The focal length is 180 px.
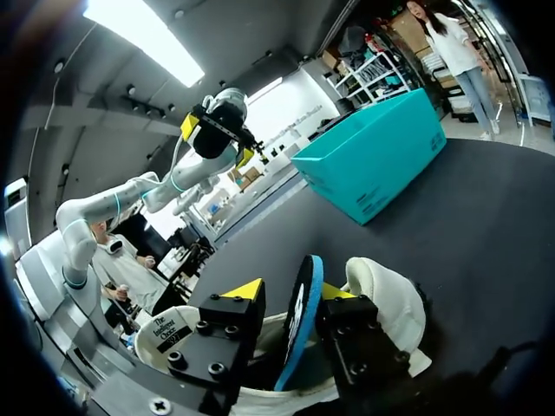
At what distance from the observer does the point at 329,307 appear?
0.077 meters

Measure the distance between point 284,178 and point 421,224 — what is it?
1.131m

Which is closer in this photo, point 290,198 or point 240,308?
point 240,308

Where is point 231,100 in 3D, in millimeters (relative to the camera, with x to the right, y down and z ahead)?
(-127, -252, 333)

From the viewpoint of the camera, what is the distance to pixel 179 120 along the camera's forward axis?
3.551 meters

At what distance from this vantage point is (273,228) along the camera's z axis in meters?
0.612

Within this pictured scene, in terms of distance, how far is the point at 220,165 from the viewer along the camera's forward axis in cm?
49.8

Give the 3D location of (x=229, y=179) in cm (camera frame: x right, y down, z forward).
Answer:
(-155.6, -87.5, 449.7)

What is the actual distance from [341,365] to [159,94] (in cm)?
397.4

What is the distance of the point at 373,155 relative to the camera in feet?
0.869

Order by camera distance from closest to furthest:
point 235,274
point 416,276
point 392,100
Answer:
point 416,276 → point 392,100 → point 235,274

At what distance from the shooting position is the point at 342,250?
292 mm

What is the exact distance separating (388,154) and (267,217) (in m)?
0.590

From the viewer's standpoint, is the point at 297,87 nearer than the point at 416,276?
No

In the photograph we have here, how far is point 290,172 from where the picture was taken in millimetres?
1386

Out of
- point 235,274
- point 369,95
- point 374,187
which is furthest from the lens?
point 369,95

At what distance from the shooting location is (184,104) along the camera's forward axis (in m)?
3.231

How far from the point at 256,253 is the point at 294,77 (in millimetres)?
5134

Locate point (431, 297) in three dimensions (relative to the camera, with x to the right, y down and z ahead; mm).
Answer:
(144, 85, 128)

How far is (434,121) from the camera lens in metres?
0.256

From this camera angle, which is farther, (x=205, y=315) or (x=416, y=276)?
(x=416, y=276)

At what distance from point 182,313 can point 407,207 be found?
325 millimetres

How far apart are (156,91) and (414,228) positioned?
12.679ft
